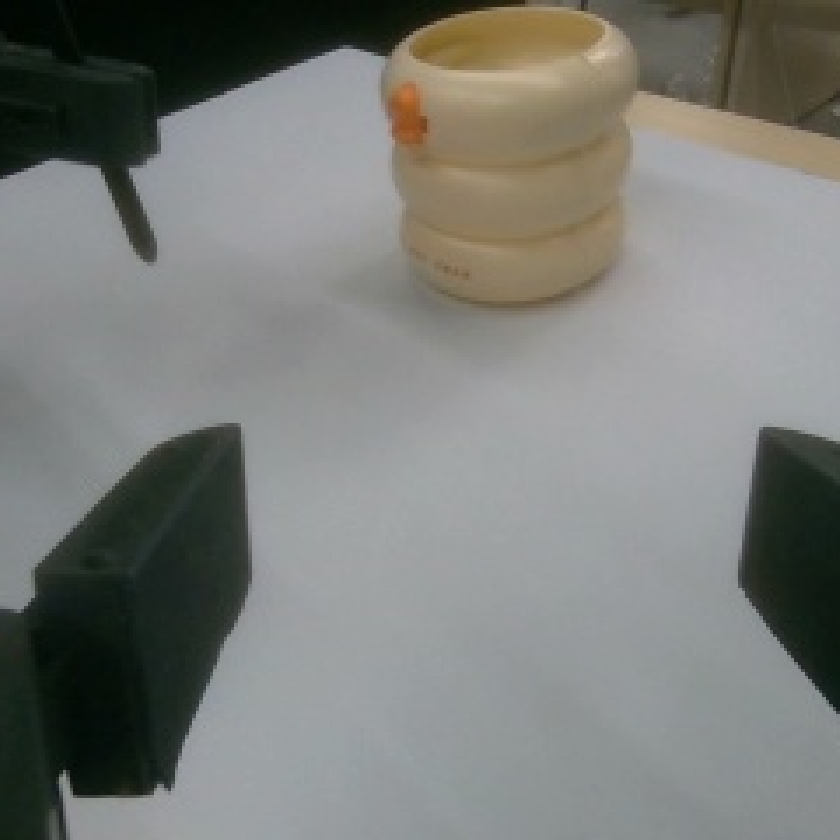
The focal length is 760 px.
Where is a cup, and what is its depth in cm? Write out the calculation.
Location: (512, 148)
Opposite edges: (393, 155), (628, 155)
Span in pixels = 628 - 393 = 235 px
Real span ≈ 9.6 cm
Distance from the camera = focal length × real span / span in pixels = 760 × 9.6 / 235 = 31.0 cm
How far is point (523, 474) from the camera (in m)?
0.265
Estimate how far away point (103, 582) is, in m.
0.064
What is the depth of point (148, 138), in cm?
21.1
